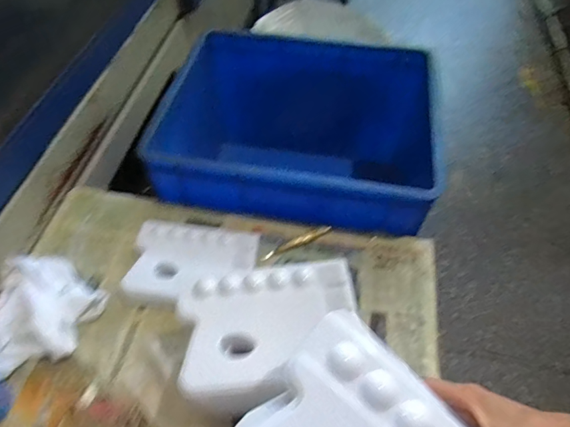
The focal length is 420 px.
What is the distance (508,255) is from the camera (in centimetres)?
160.2

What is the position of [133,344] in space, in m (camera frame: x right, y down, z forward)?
(-0.265, 0.228, 0.718)

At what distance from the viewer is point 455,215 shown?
160.4 cm

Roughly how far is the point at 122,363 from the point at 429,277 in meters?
0.573

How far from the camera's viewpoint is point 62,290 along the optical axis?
743 mm

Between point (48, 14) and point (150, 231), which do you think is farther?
point (48, 14)

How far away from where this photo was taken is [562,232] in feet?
5.409

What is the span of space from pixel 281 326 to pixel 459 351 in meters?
1.080

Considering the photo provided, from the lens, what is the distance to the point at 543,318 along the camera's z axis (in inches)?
58.68

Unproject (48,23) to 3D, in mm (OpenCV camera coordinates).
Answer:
(-565, -453, 970)

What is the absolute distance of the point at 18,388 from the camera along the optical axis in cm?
66.9

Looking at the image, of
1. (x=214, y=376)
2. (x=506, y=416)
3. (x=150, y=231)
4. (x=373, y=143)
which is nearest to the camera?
(x=506, y=416)

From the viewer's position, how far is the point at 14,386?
0.667 metres

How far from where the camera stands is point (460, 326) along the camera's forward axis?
58.10 inches

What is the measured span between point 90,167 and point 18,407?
0.573m

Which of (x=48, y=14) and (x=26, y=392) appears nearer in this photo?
(x=26, y=392)

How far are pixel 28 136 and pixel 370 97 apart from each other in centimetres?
83.1

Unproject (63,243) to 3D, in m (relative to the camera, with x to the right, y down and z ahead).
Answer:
(-0.449, 0.061, 0.827)

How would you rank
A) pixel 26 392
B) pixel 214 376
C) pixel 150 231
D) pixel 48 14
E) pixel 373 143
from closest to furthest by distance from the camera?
pixel 214 376 → pixel 26 392 → pixel 150 231 → pixel 48 14 → pixel 373 143

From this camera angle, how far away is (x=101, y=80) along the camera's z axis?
3.374 feet

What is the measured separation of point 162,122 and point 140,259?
329 millimetres

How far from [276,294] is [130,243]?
38.6 centimetres

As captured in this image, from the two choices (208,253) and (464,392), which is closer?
(464,392)
